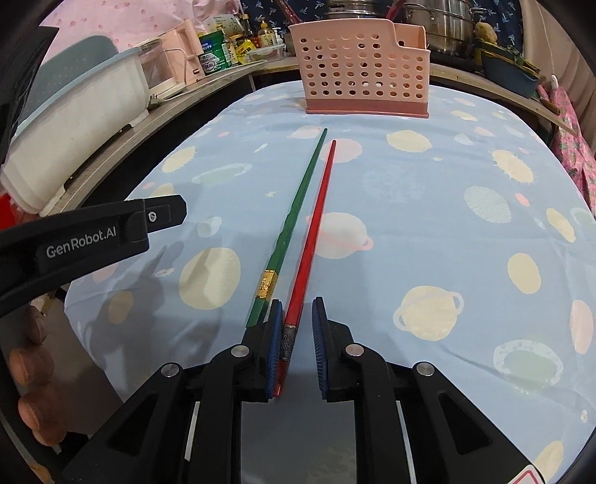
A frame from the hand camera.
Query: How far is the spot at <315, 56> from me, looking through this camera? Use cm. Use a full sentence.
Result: Measured from the camera, the spot at <315, 56> is 22.9 cm away.
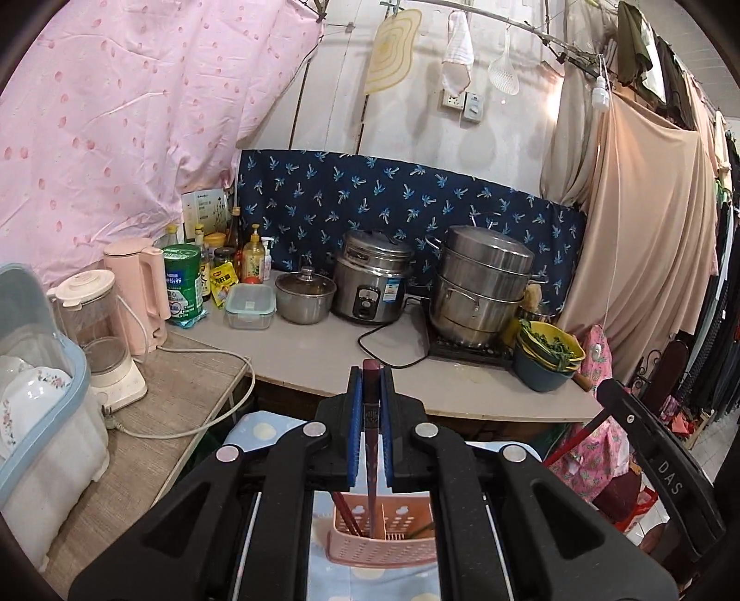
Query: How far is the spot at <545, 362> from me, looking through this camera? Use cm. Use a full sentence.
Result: Measured from the camera, the spot at <545, 362> is 67.2 cm away.
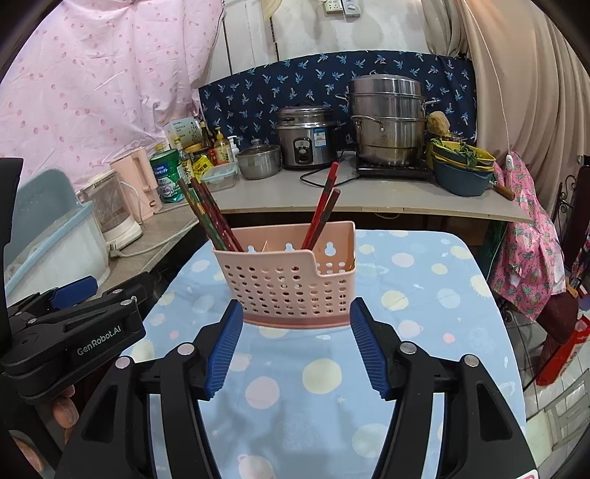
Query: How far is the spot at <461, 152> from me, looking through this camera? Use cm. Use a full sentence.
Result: Measured from the camera, the spot at <461, 152> is 50.7 cm away.
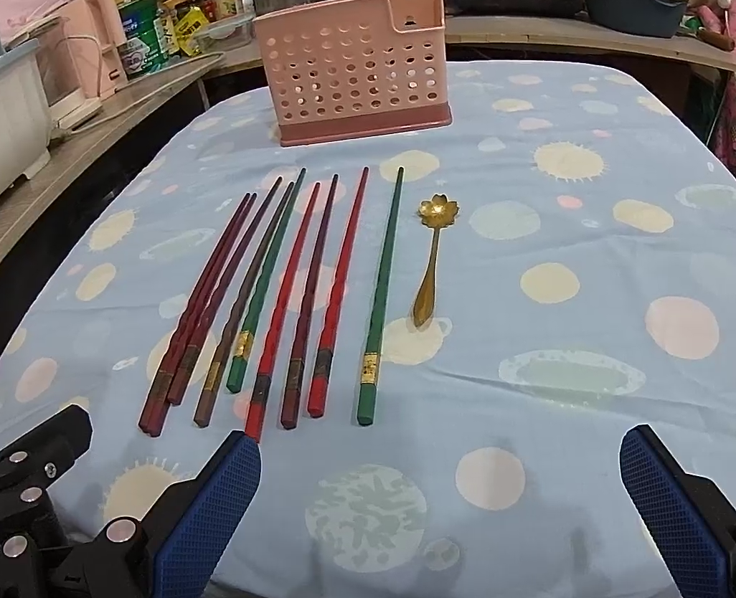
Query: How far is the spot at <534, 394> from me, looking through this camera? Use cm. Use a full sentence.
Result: Measured from the camera, the spot at <534, 394> is 20.2 cm away.
